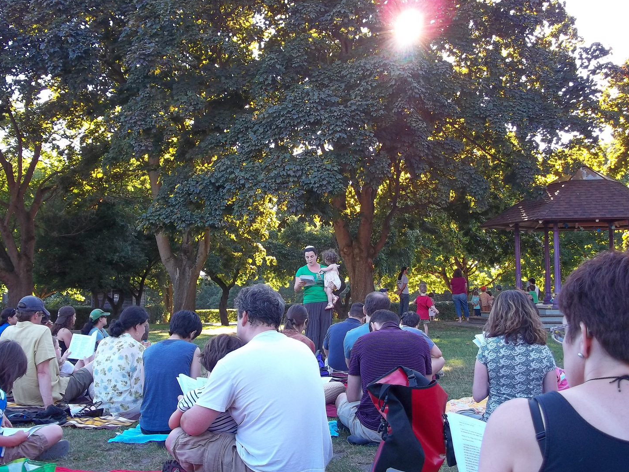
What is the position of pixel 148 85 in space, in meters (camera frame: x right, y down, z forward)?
(-4.91, -4.44, 17.04)

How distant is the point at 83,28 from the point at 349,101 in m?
8.20

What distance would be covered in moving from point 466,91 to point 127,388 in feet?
45.7

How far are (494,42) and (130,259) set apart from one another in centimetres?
2069

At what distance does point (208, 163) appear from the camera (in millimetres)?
17714

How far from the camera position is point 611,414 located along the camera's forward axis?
150cm

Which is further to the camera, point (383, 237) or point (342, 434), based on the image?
point (383, 237)

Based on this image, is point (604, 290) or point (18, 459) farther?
point (18, 459)

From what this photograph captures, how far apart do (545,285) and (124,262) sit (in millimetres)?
21199

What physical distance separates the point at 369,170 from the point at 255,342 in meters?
12.3

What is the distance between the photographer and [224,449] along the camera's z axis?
163 inches

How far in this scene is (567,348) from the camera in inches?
68.3

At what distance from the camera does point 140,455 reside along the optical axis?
5.29m

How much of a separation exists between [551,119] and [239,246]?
1677 centimetres

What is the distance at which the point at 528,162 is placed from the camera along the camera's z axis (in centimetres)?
1727

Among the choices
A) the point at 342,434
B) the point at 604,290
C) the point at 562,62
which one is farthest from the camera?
the point at 562,62

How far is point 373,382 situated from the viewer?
11.3 feet

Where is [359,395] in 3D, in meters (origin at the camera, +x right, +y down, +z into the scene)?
(0.42, 1.46, 5.34)

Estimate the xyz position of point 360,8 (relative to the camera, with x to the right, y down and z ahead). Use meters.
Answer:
(1.31, -6.45, 16.40)

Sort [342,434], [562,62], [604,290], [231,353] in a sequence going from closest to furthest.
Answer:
[604,290] → [231,353] → [342,434] → [562,62]

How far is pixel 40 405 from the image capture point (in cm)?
691

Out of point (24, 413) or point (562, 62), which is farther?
point (562, 62)

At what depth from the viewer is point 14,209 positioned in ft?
79.0
